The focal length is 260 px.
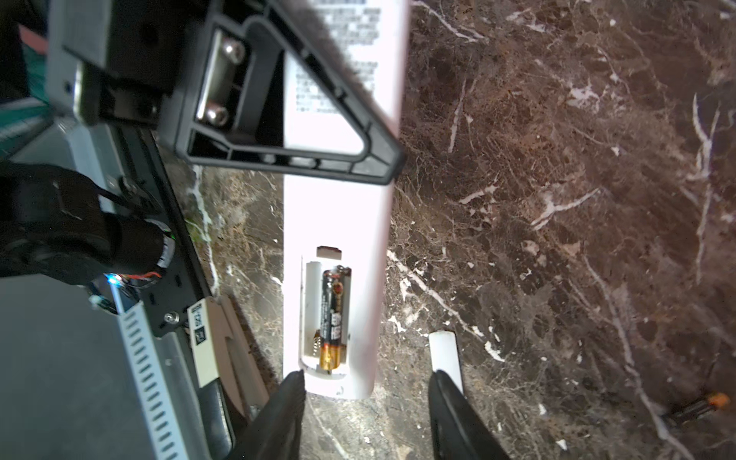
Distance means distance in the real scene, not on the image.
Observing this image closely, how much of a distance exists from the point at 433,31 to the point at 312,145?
309 mm

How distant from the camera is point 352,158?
3.86 inches

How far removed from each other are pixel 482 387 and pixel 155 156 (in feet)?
1.608

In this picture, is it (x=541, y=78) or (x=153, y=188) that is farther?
(x=153, y=188)

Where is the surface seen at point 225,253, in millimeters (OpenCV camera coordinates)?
(-174, 18, 321)

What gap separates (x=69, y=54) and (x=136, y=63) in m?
0.015

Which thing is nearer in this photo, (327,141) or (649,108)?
(327,141)

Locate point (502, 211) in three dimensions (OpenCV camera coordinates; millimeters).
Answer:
(141, -26, 266)

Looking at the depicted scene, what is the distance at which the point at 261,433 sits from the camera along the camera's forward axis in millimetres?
64

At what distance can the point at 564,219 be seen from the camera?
25.3 cm

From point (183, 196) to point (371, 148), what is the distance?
13.85 inches

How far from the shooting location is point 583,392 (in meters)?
0.228

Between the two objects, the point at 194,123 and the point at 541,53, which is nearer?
the point at 194,123

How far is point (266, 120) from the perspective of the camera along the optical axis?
11.2 cm

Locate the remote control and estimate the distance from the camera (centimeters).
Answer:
(339,224), 11.1 centimeters

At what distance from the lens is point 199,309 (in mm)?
277

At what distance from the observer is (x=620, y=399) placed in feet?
0.730

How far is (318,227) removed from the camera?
0.373 feet
